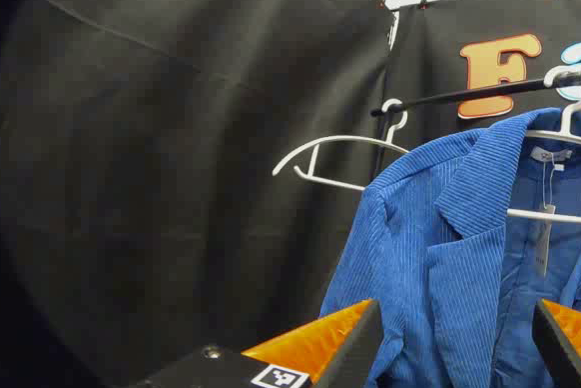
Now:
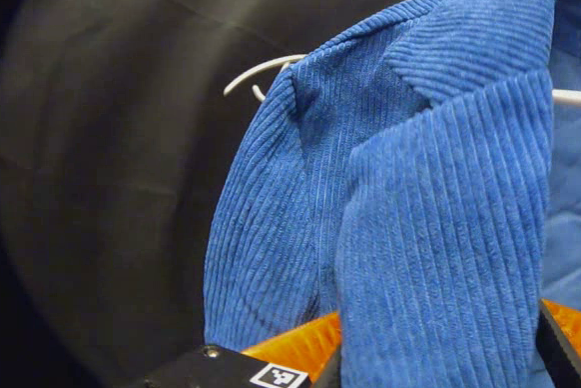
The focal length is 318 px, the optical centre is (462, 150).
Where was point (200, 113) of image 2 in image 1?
[216, 166]
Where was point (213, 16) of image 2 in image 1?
[218, 73]
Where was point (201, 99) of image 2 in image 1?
[216, 153]
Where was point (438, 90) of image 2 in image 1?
[465, 232]
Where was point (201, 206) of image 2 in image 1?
[226, 243]
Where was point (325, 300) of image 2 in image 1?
[415, 312]
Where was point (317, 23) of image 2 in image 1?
[305, 67]
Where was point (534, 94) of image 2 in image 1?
[507, 229]
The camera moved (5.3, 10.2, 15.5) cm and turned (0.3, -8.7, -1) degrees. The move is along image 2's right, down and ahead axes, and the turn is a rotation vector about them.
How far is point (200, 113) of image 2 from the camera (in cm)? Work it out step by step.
Match in image 1: (216, 166)
Lens distortion: too large to triangulate
Depth by eye ~ 42.7 cm
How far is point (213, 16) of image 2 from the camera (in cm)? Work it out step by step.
Match in image 1: (218, 73)
Lens distortion: too large to triangulate
Depth by eye ~ 41.3 cm
